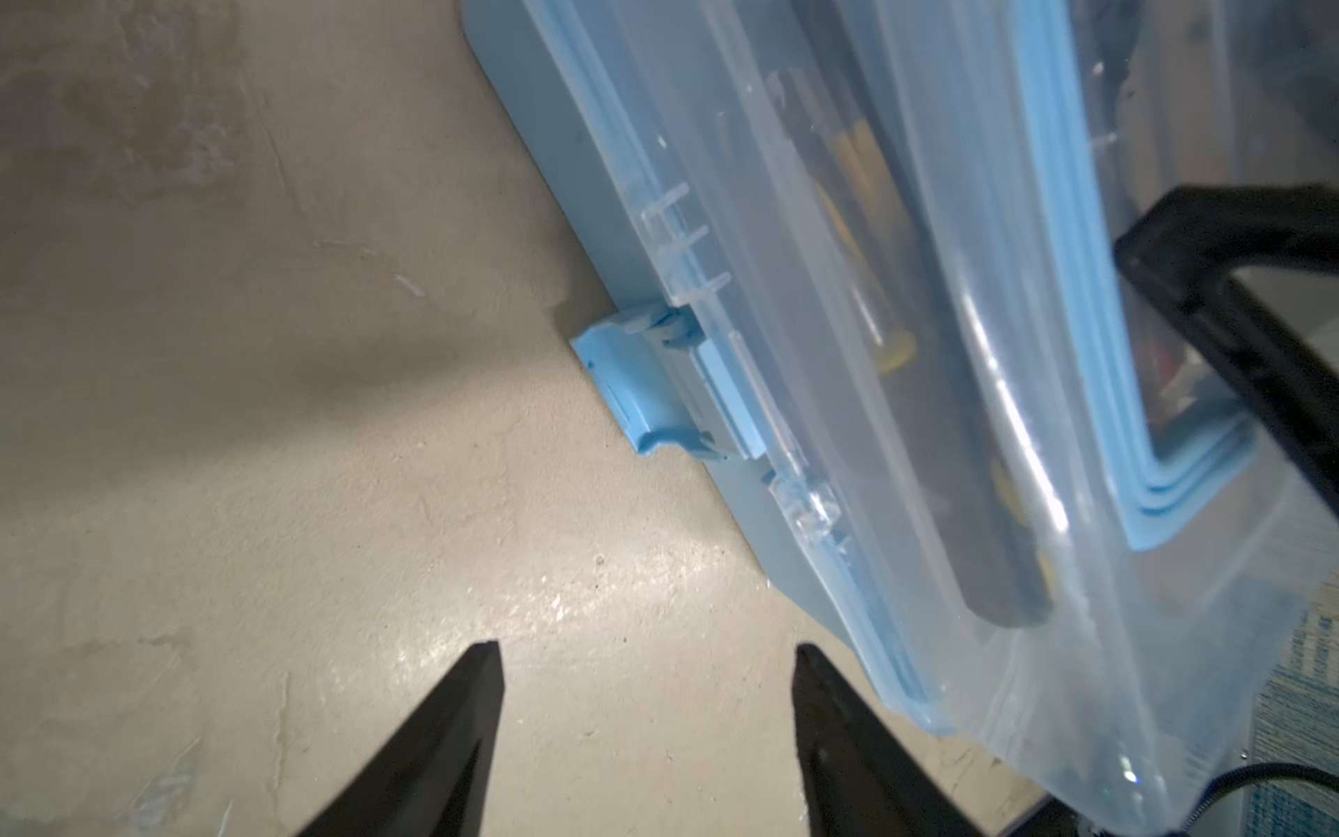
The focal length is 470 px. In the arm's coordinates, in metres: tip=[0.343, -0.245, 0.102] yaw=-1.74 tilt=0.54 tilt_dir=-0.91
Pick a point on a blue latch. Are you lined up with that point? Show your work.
Blue latch: at (644, 384)
Spot straight below the gripper: (550, 534)
Gap right in the picture ≈ 0.028 m
Gap up in the picture ≈ 0.052 m
Picture right, in the arm's axes = (cos(yaw), sin(yaw)) = (cos(-1.74), sin(-1.74)) = (-0.168, -0.986)
Picture up, in the arm's axes = (-sin(yaw), cos(yaw)) = (0.986, -0.168)
Move = gap right × picture right + gap up × picture up = 0.028 × (-0.168, -0.986) + 0.052 × (0.986, -0.168) = (0.047, -0.036) m
Goal = tip + move = (0.343, -0.245) + (0.047, -0.036) = (0.390, -0.281) m
Length of the move = √(0.047² + (-0.036)²) = 0.059 m
Lined up (within 0.02 m)? 0.059 ≥ 0.02, so no
